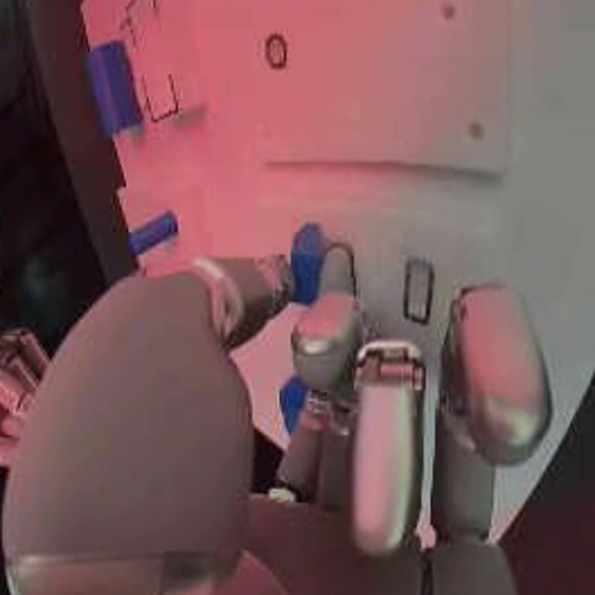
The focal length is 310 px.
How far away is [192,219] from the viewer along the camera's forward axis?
207mm

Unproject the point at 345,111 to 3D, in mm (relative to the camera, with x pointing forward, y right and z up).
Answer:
(115, 20, 60)

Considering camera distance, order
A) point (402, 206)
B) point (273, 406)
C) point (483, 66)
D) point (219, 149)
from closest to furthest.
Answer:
point (483, 66), point (402, 206), point (219, 149), point (273, 406)

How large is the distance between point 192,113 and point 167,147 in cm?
4.0

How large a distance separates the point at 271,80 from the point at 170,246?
0.487ft

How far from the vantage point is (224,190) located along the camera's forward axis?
0.178 metres

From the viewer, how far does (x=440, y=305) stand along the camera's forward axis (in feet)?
0.397

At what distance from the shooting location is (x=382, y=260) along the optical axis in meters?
0.131

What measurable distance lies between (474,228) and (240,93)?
0.120 metres

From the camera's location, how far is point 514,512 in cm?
13.4

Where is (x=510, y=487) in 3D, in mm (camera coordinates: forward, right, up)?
(131, 119, -79)

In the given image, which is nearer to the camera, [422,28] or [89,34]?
[422,28]

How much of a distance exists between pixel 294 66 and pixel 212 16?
60 mm

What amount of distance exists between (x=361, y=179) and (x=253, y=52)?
72mm

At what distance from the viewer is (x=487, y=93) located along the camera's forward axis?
0.084m

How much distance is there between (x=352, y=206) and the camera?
131mm

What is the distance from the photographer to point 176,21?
13.9cm

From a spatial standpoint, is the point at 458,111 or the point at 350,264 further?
the point at 350,264

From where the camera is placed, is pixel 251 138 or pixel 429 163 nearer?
pixel 429 163

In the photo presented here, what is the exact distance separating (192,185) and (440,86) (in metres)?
0.159

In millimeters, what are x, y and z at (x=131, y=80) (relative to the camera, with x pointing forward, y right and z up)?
(187, -120, 134)

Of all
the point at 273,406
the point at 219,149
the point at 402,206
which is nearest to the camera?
the point at 402,206

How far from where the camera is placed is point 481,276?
0.107 meters
